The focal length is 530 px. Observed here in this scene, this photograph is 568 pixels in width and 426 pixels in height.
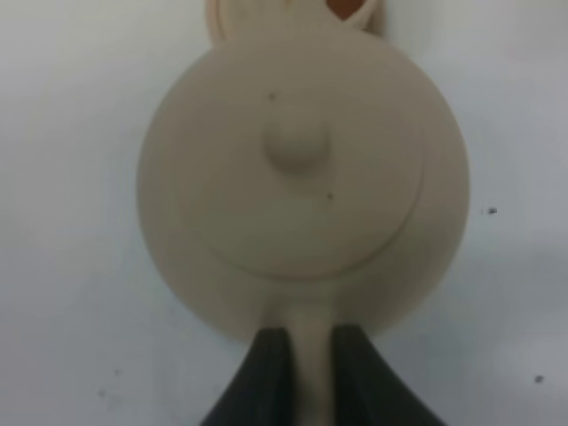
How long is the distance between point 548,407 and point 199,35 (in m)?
0.210

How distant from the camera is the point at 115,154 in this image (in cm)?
21.1

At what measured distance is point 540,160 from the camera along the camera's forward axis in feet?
0.752

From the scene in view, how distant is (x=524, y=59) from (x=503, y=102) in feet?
0.070

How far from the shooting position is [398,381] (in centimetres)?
8.9

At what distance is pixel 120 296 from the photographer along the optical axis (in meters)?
0.209

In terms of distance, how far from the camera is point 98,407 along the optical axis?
0.675 feet

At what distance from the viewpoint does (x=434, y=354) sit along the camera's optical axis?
221 mm

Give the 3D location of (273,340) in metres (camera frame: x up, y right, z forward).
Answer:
(-0.025, -0.002, 0.107)

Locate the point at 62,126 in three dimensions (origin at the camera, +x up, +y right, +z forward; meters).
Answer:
(0.035, -0.085, 0.209)

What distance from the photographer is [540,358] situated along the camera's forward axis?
0.225 m

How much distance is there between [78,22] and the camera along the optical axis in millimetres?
212

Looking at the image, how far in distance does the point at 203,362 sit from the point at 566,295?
15.3cm

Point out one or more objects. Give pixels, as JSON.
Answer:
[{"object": "lidded teapot", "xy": [296, 177]}]

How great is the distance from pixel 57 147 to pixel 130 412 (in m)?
0.106
